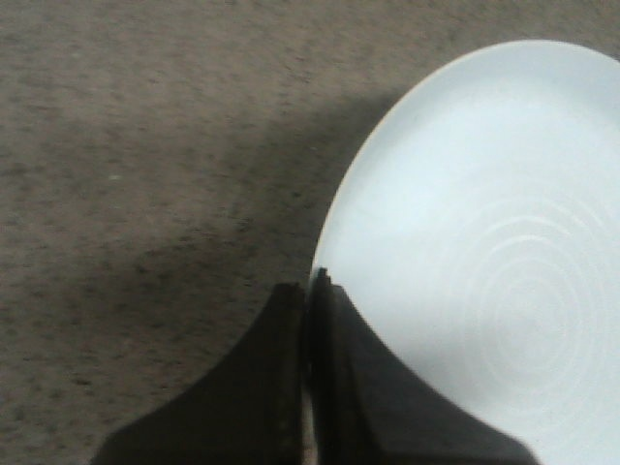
### Find the difference in distance from the camera, the spot at pixel [542, 16] versus the spot at pixel [241, 310]. Use a full sentence.
With the spot at pixel [241, 310] set to zero depth, the spot at pixel [542, 16] sits at 9.4cm.

### I want to know how far the spot at pixel [249, 354] is from the camera. Use a full sentence.
In camera coordinates, the spot at pixel [249, 354] has a depth of 8.6cm.

### Let me know the depth of the spot at pixel [448, 440]. Tell me briefly.
The scene depth at the spot at pixel [448, 440] is 6.0cm.

### Which has the larger depth value, the spot at pixel [506, 362] or the spot at pixel [322, 299]? Use a full sentence.
Depth comparison of the spot at pixel [506, 362] and the spot at pixel [322, 299]: the farther is the spot at pixel [506, 362].

### Quick one: depth of the spot at pixel [577, 148]? Use a full sentence.
The estimated depth of the spot at pixel [577, 148] from the camera is 18.5cm.

